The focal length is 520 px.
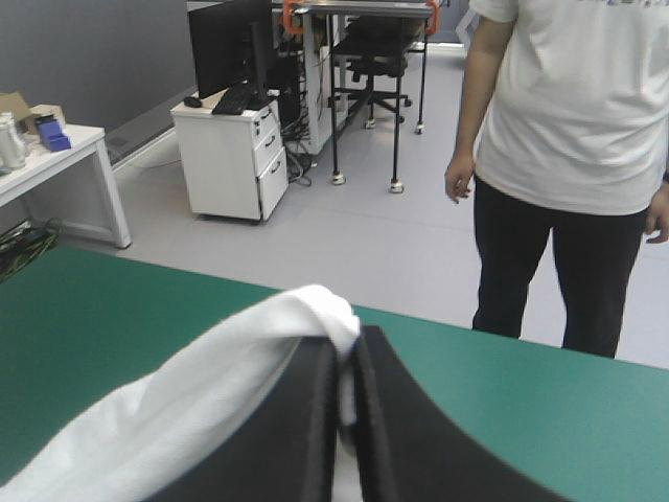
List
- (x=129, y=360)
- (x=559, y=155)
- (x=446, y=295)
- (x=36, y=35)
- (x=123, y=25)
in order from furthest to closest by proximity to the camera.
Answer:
(x=123, y=25)
(x=36, y=35)
(x=446, y=295)
(x=559, y=155)
(x=129, y=360)

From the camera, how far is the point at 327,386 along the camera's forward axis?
0.092m

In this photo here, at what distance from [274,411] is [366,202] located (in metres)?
2.843

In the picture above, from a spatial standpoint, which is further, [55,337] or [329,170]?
[329,170]

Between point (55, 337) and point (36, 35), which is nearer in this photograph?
point (55, 337)

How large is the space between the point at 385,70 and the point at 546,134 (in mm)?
2589

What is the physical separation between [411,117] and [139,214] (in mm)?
2302

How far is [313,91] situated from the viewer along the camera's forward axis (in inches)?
125.98

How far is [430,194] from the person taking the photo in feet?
9.853

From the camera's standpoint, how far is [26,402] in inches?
29.75

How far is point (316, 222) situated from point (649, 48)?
1935 mm

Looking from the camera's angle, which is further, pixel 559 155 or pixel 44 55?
pixel 44 55

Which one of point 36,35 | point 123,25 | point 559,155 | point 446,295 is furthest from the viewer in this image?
point 123,25

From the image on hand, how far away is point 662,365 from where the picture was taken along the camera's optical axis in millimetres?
1816

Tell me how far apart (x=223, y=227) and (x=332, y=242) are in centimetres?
58.6

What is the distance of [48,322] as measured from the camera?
2.963ft

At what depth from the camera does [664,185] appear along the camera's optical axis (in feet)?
3.657

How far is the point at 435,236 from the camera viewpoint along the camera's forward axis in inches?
102.22

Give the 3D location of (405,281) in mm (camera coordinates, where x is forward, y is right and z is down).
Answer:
(2272, 315, 243)

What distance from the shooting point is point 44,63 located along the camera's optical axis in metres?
2.865

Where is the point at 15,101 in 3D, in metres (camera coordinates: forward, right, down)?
(1.947, -1.190, -0.466)

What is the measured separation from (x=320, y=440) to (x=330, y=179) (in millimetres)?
3118

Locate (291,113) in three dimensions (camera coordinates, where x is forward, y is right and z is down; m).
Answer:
(3.228, -0.266, -0.708)
